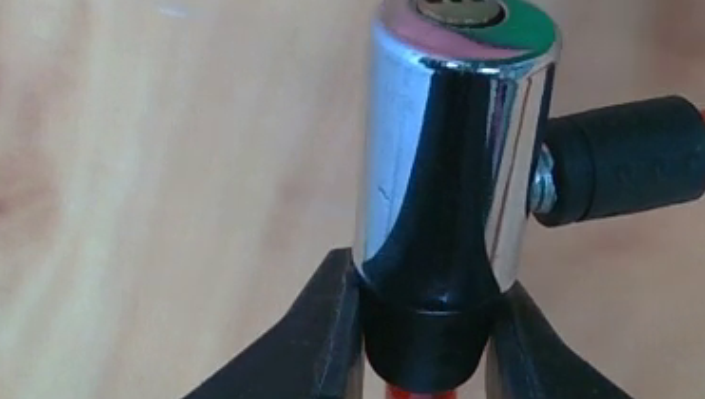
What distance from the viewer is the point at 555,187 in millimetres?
118

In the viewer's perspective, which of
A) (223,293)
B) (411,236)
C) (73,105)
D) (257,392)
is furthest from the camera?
(73,105)

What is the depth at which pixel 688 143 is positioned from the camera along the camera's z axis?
0.118 metres

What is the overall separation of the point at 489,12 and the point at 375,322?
4.8cm

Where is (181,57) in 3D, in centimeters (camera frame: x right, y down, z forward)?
(-5.1, -4.3, 25.4)

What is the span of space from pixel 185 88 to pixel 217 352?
81mm

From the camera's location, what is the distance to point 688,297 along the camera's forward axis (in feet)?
0.621

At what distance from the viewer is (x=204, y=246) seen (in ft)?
0.843

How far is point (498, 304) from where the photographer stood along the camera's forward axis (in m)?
0.122

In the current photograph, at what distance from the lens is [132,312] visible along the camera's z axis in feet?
0.899

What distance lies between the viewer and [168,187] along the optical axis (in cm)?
26.1

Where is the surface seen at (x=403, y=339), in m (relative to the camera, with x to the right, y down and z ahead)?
(0.008, 0.021, 0.122)

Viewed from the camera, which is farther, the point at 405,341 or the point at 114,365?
the point at 114,365

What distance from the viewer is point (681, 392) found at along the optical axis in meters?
0.193

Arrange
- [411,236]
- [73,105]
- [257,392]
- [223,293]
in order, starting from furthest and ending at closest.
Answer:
1. [73,105]
2. [223,293]
3. [411,236]
4. [257,392]

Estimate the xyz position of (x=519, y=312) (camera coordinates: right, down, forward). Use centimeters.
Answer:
(2.4, 1.6, 11.8)

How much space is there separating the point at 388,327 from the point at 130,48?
17.1cm

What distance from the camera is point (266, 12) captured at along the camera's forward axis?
0.237 metres

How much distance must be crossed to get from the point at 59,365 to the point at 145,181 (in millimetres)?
76

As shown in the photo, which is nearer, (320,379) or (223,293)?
(320,379)

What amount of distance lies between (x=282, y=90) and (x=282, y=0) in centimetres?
2.5

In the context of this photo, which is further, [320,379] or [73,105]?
[73,105]
